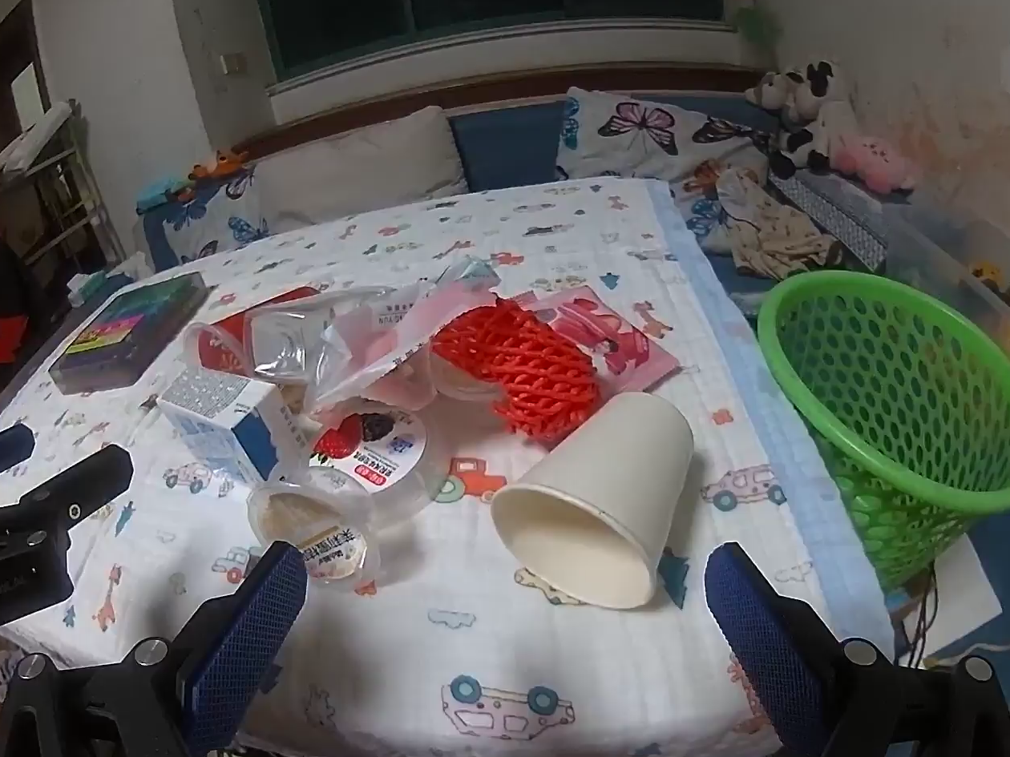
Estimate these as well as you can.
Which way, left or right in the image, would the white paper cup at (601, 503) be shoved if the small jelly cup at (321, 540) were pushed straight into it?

Right.

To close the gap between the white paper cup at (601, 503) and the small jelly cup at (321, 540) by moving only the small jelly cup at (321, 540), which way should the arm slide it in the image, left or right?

Right.

